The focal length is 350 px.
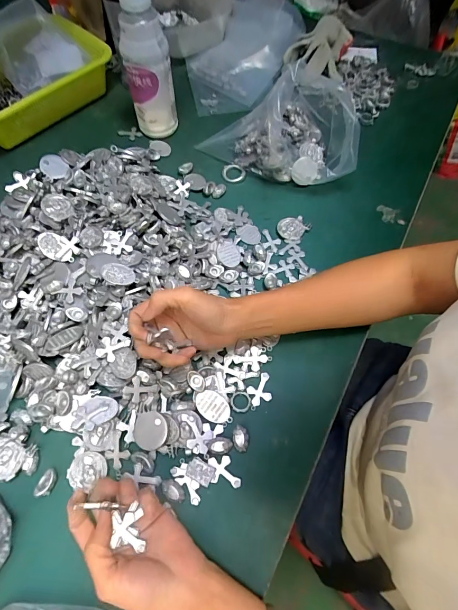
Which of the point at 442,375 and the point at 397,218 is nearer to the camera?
the point at 442,375

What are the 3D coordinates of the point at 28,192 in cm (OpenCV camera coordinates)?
(-28.7, -16.1, 49.5)

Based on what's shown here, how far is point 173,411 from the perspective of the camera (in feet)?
1.246

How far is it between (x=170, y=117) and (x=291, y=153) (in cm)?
21.5

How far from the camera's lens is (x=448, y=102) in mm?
662

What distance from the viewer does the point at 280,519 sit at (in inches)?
13.52

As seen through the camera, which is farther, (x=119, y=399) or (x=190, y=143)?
(x=190, y=143)

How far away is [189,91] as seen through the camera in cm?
65.2

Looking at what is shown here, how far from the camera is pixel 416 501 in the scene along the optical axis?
224mm

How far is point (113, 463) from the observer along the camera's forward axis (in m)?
0.360

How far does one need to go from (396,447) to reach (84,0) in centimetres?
88.4

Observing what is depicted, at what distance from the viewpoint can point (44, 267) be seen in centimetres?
42.2

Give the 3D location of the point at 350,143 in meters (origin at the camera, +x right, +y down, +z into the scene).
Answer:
(0.178, -0.235, 0.504)

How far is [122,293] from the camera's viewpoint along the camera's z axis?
0.414 meters

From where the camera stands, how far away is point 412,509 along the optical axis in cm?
22.7

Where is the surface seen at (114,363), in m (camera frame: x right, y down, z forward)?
(-0.128, 0.066, 0.386)

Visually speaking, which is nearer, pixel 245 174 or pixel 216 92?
pixel 245 174

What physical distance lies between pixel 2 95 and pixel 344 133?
59.2cm

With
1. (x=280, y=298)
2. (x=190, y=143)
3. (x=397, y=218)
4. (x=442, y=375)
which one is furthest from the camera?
(x=190, y=143)

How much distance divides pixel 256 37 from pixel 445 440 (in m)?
0.742

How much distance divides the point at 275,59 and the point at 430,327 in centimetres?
63.6

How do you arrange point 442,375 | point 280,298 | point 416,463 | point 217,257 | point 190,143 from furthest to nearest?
point 190,143 → point 217,257 → point 280,298 → point 442,375 → point 416,463

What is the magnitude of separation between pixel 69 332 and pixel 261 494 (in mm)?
275
